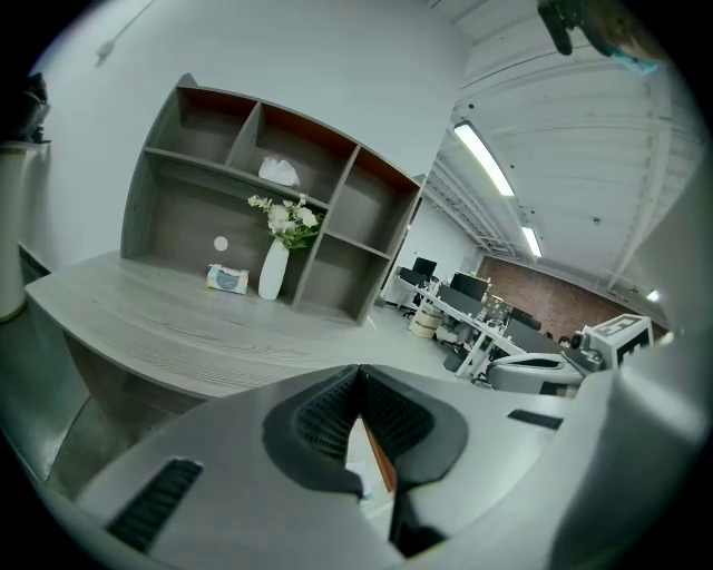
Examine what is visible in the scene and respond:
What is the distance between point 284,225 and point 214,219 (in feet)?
0.88

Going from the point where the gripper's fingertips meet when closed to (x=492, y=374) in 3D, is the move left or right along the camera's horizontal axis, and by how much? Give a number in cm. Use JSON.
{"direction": "right", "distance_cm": 13.6}

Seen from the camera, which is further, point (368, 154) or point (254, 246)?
point (254, 246)

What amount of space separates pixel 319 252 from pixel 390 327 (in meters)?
2.45

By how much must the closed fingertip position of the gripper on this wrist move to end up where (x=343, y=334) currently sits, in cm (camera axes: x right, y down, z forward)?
(-4.6, 9.5, 39.6)

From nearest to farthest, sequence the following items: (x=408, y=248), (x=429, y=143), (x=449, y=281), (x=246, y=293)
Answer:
1. (x=246, y=293)
2. (x=429, y=143)
3. (x=449, y=281)
4. (x=408, y=248)

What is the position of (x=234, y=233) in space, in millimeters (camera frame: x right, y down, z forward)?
(-397, -174, 468)

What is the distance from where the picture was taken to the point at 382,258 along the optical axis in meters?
0.59

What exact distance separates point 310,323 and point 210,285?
31.9 centimetres

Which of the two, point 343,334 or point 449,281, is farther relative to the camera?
point 449,281

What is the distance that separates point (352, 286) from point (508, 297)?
5390mm

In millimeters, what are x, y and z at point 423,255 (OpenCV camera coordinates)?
(1699, -775, 4010)

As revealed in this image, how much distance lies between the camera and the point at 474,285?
2.17 m

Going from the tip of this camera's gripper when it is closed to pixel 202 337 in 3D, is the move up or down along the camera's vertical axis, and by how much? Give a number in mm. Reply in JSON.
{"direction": "down", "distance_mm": 45}

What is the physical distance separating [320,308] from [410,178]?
0.55 metres

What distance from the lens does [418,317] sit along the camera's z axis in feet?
9.66

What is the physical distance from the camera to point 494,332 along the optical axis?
171.2 cm

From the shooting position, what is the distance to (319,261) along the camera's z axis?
596 millimetres

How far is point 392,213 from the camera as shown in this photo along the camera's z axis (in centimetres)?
60.8

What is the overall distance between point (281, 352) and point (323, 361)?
9.5 centimetres

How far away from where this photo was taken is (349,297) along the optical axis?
27.07 inches

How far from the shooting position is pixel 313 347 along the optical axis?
387 millimetres

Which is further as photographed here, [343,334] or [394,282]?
[394,282]

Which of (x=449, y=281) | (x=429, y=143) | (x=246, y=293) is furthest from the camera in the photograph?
(x=449, y=281)

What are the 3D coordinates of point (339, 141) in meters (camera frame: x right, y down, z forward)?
(-0.049, -0.421, 0.400)

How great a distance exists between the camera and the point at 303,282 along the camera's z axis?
0.48 metres

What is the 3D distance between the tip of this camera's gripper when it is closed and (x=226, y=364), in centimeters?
27.2
